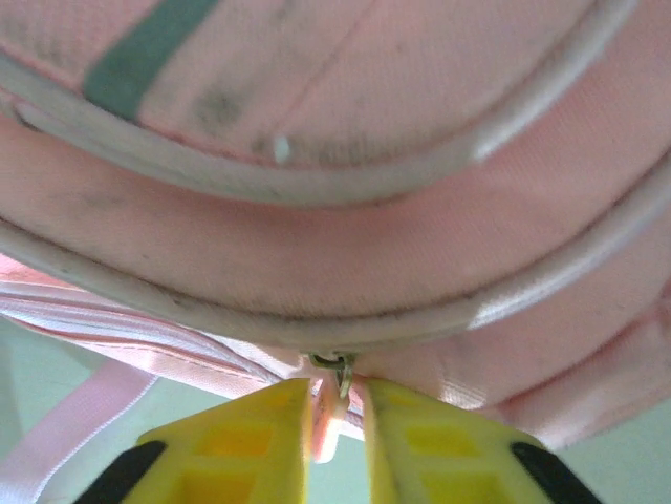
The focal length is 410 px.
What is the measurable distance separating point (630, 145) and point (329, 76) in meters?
0.054

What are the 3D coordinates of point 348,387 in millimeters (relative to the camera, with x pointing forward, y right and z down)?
(88, 4, 30)

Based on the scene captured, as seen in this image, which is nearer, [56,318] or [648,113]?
[648,113]

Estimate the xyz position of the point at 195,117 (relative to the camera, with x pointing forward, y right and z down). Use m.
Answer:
(0.065, -0.022, -0.021)

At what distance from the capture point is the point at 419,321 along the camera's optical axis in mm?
74

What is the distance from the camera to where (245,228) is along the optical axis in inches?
2.99

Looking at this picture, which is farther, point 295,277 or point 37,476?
point 37,476

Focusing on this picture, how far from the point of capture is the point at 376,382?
0.086m

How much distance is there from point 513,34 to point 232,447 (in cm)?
8.5

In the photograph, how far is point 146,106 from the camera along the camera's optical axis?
64 mm

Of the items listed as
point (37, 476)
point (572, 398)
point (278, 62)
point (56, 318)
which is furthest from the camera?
point (37, 476)

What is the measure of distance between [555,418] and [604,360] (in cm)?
1.6

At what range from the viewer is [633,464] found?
0.554 feet

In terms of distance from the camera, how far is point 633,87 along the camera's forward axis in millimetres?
69

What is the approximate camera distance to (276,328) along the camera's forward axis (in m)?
0.075

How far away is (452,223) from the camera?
0.243 feet

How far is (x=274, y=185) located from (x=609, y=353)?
0.257ft

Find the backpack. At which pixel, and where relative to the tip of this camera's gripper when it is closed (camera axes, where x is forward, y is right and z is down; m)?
(346,240), offset (-0.018, 0.001, -0.036)
